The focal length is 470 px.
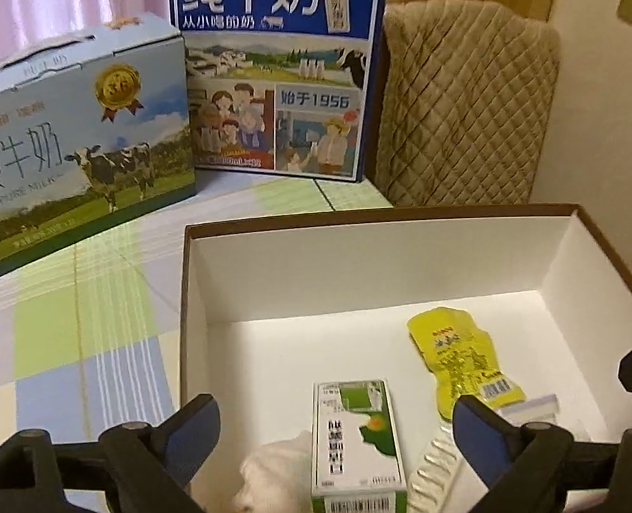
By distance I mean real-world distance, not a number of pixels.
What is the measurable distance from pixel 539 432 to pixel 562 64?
88.6 centimetres

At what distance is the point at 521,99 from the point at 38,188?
30.11 inches

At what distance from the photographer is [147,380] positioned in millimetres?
377

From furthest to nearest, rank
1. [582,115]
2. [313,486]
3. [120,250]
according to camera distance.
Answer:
[582,115]
[120,250]
[313,486]

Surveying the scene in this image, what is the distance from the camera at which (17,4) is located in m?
0.991

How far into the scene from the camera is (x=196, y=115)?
0.540 meters

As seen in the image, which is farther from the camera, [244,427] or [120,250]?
[120,250]

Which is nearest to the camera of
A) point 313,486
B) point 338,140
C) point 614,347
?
point 313,486

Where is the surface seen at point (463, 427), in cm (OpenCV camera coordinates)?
(4.3, 5.0, 12.7)

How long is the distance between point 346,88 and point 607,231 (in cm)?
60.4

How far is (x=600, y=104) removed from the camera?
2.341 feet

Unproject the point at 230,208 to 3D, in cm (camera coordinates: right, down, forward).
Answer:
(-10.0, -5.7, 54.4)

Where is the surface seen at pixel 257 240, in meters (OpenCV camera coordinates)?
(-0.045, -0.012, 0.360)

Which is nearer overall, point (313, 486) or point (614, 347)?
point (313, 486)

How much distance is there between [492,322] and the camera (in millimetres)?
438

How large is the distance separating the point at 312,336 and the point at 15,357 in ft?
0.947

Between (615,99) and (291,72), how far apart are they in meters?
0.586

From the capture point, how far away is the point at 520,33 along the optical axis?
0.679 metres

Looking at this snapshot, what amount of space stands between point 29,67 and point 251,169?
11.92 inches

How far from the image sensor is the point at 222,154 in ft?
1.888

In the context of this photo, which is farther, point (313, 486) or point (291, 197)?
point (291, 197)

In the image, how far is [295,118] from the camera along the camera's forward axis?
533 millimetres

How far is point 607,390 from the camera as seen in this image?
35.4cm
